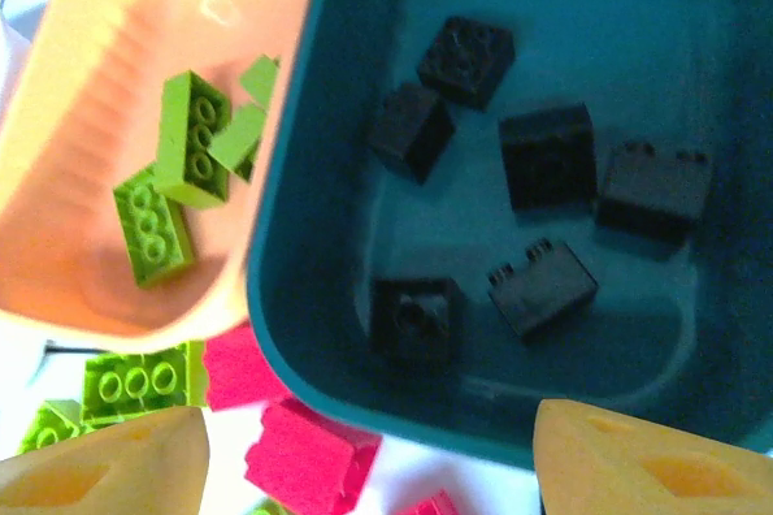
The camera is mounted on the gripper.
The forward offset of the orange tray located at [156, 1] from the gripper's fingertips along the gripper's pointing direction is 28.6 cm.
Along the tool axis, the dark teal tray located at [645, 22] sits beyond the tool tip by 16.7 cm.
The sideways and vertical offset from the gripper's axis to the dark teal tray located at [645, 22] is 12.0 cm right and 5.9 cm up.
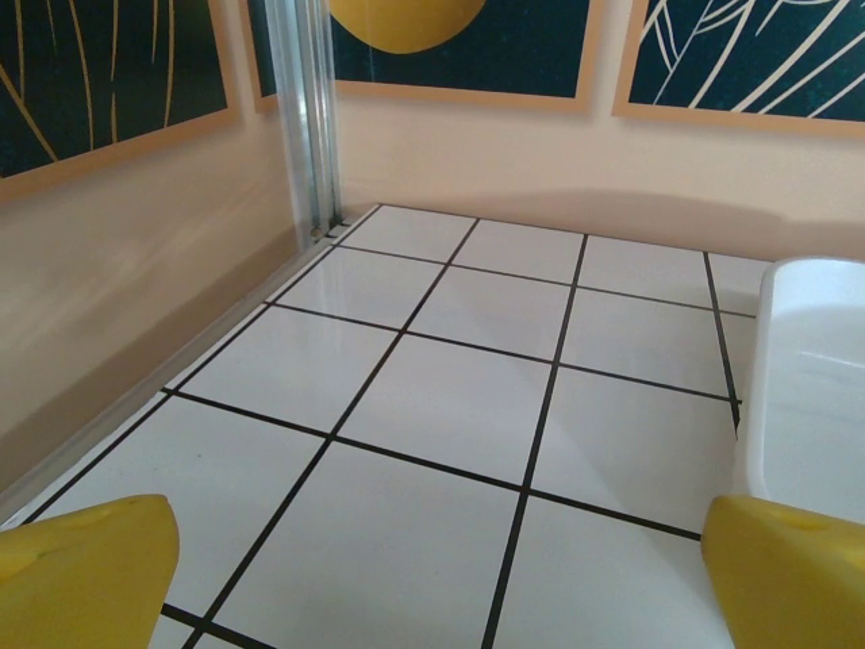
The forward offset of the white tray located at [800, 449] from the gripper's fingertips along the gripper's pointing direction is 13.9 cm.
